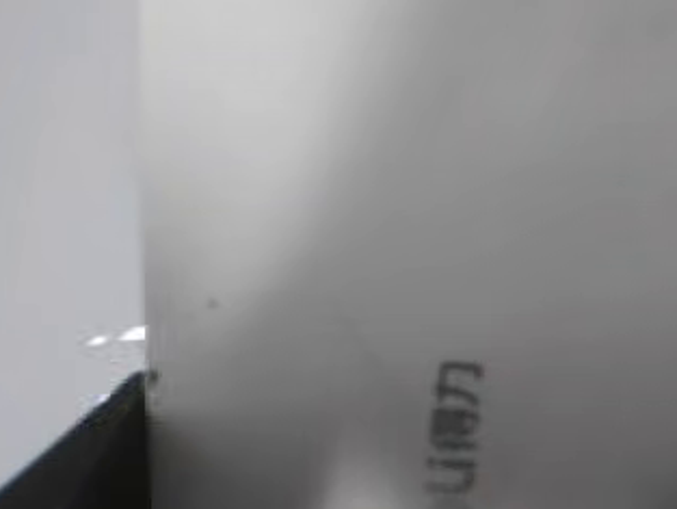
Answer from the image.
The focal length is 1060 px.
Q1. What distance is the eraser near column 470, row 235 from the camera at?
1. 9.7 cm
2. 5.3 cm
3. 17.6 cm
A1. 1

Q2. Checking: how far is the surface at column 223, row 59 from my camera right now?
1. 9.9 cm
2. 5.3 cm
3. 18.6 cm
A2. 1

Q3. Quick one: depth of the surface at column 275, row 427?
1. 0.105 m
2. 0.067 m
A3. 1

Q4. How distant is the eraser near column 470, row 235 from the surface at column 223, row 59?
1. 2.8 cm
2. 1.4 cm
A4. 1

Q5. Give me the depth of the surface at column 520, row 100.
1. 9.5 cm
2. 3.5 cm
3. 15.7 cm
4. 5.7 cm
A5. 1

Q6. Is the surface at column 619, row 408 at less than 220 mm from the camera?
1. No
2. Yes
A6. 2

